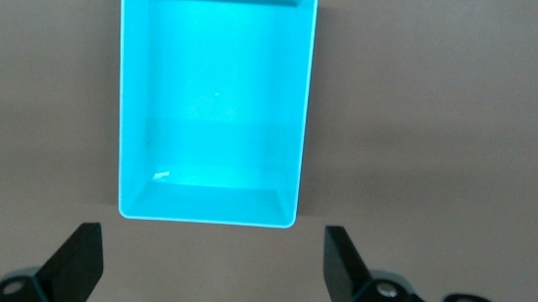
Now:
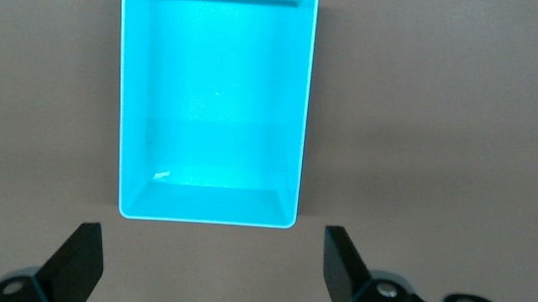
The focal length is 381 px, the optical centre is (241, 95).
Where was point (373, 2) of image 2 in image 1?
[373, 2]
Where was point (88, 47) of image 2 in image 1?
[88, 47]
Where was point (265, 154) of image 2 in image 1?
[264, 154]
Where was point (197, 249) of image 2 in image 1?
[197, 249]
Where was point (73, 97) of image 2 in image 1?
[72, 97]
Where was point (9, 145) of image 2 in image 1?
[8, 145]
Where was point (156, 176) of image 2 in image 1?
[155, 176]
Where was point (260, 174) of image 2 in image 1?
[259, 173]
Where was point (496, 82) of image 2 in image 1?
[495, 82]
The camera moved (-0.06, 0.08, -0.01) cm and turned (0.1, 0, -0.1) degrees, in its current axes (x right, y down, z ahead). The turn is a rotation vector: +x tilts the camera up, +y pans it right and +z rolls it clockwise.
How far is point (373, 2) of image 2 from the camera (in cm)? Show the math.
Match in image 1: (373, 2)
Lens distortion: small
Without the rotation = (373, 2) rotated by (-0.1, 0, 0.1) degrees = (373, 3)
Shift in y = 3 - 2 = 1 px, too small to triangulate
Depth ≈ 56.1 cm
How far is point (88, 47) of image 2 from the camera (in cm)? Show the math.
Match in image 1: (88, 47)
Lens distortion: small
Without the rotation = (88, 47) rotated by (-0.1, 0, 0.1) degrees = (88, 47)
Shift in x = 88 - 88 = 0 px, too small to triangulate
Depth ≈ 57.2 cm
